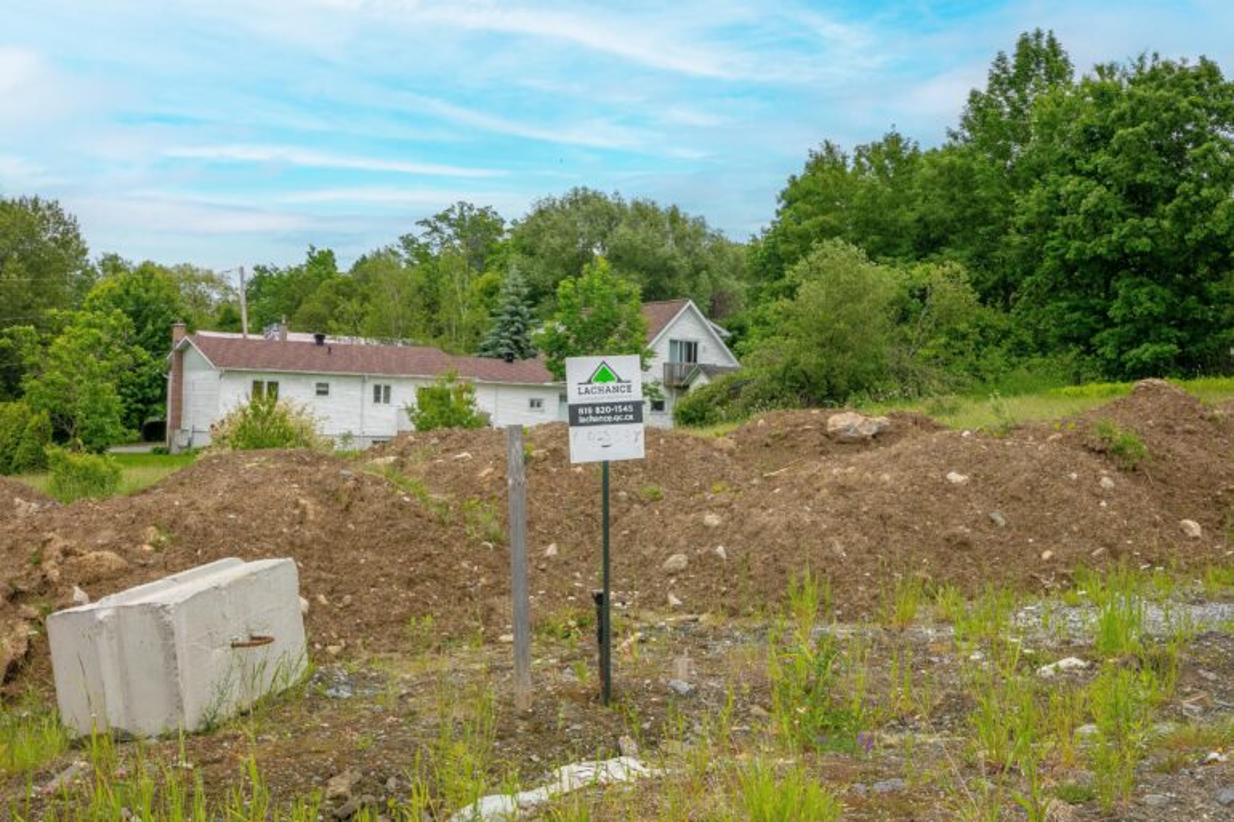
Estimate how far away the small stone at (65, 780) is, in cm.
517.2
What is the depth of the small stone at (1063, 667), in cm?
693.0
